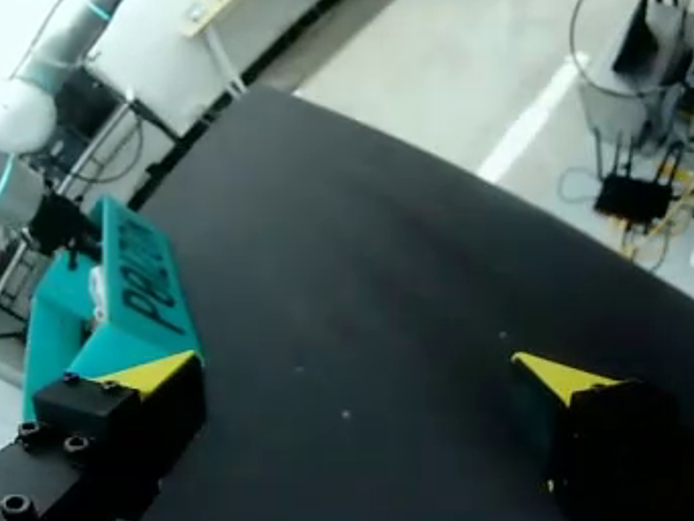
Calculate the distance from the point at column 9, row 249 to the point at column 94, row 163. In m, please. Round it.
1.0 m.
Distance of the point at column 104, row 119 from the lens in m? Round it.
2.4 m.
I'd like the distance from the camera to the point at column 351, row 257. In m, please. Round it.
0.5 m.
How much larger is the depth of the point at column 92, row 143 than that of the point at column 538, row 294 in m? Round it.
2.0 m.
